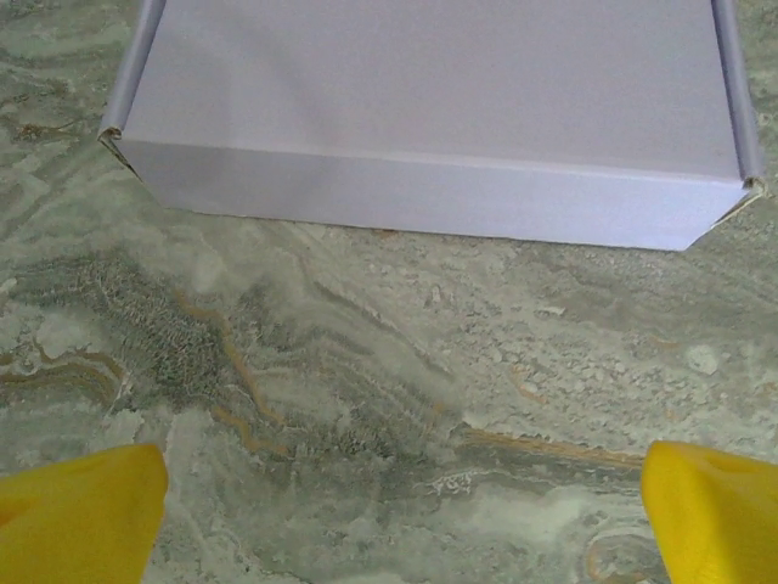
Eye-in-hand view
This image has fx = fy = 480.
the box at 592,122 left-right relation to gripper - right
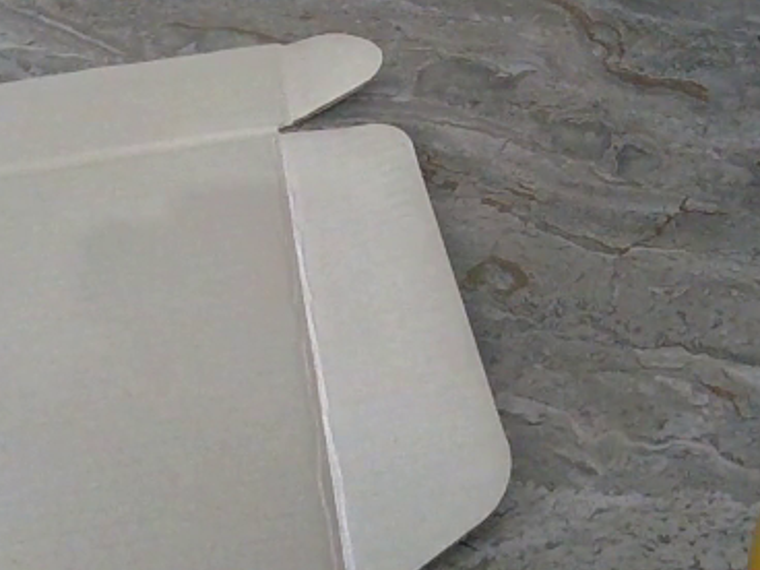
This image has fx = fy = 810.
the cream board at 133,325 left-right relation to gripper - left
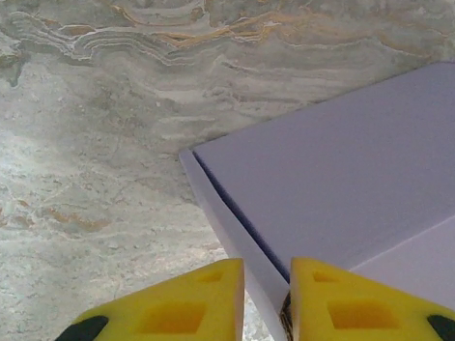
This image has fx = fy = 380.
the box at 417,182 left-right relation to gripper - right
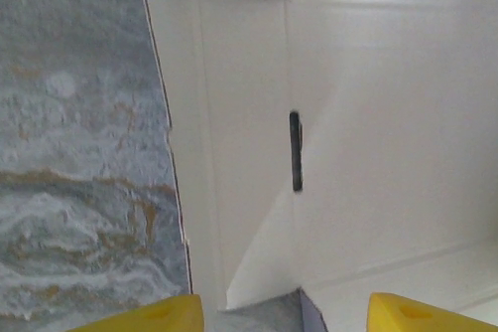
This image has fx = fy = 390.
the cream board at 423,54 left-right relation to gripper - right
